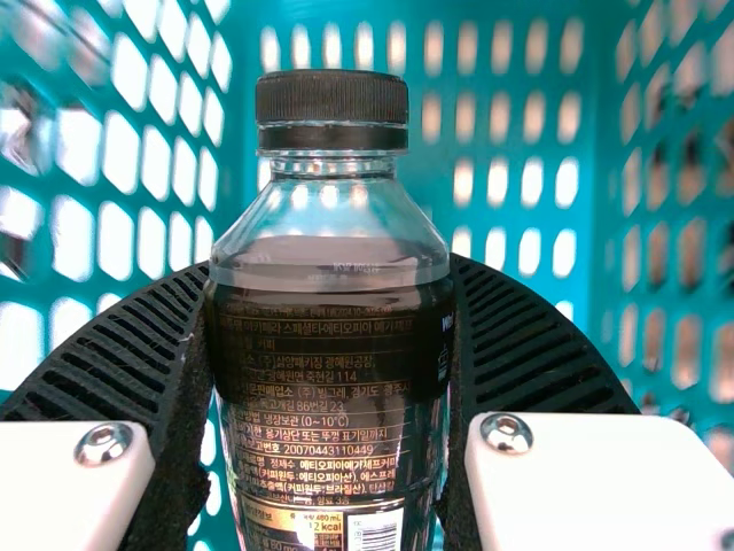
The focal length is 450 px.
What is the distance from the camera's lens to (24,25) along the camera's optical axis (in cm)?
13.5

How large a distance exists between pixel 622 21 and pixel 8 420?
27.3 cm

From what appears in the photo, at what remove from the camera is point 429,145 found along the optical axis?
248mm

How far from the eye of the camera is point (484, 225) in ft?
0.804

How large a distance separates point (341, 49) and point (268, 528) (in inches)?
9.36

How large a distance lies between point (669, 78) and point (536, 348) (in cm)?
15.7

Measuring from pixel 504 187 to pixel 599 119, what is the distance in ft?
0.195

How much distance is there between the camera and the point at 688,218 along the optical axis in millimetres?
168

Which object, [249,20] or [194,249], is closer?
[194,249]

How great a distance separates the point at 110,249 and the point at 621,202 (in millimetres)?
225

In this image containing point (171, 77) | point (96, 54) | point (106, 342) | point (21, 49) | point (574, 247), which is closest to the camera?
point (106, 342)

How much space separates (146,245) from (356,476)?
0.446 feet

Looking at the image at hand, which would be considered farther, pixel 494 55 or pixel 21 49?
pixel 494 55

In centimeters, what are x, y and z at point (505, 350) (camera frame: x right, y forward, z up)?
(2.9, 9.4, -1.7)

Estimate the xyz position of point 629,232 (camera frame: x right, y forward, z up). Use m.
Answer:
(0.122, 0.206, 0.017)

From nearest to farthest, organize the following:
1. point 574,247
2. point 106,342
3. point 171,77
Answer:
point 106,342, point 171,77, point 574,247

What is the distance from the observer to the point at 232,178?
0.816 ft

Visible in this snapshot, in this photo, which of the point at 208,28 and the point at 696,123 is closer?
the point at 696,123

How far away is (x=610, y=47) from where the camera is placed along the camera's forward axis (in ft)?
0.733

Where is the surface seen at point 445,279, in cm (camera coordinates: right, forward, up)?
(1.9, 10.9, -0.3)

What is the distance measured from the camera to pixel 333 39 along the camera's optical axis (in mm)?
253

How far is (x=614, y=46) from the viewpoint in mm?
221

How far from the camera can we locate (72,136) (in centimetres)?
15.1
